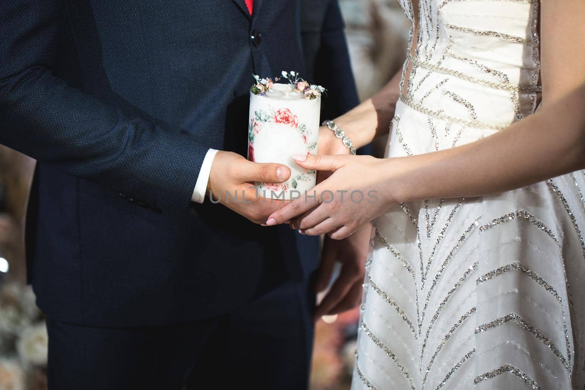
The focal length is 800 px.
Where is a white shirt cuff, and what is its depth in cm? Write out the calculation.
Position in the image: (203, 177)
Edges: (196, 201), (212, 149)
Size in the image = sqrt((212 - 196)^2 + (201 - 149)^2) = 54 px
Real size: about 7.2 cm
Distance = focal length * real size / size in the image = 800 * 7.2 / 54 = 106.7 cm
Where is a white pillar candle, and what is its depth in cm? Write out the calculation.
Position in the image: (284, 137)
Edges: (282, 84), (286, 199)
Size in the image = sqrt((286 - 282)^2 + (199 - 84)^2) = 115 px
Real size: about 14.4 cm
Distance = focal length * real size / size in the image = 800 * 14.4 / 115 = 100.2 cm
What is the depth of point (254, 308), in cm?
128.3
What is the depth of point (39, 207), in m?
1.158
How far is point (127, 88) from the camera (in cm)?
108.3
